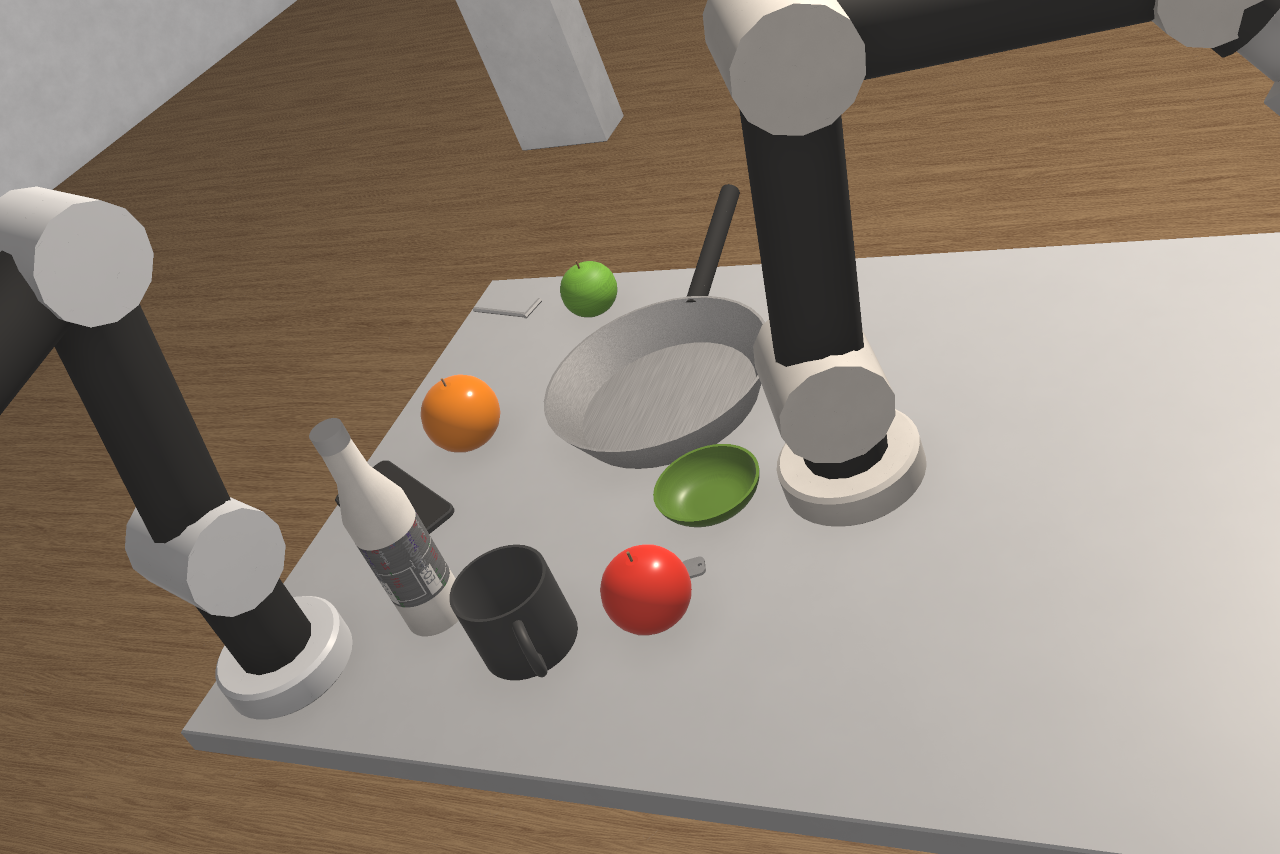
the bowl at pixel (707, 485) distance from lens	1.40 m.
estimated depth of the hex key at pixel (510, 313)	1.76 m.
d(the bowl at pixel (707, 485), the spot at (568, 482))	0.16 m.
